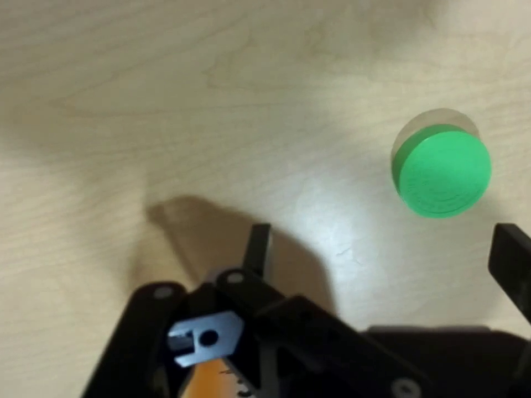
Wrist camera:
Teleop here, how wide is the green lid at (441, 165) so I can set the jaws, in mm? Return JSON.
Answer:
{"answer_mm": 67}
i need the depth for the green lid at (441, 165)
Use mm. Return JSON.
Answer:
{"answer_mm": 293}
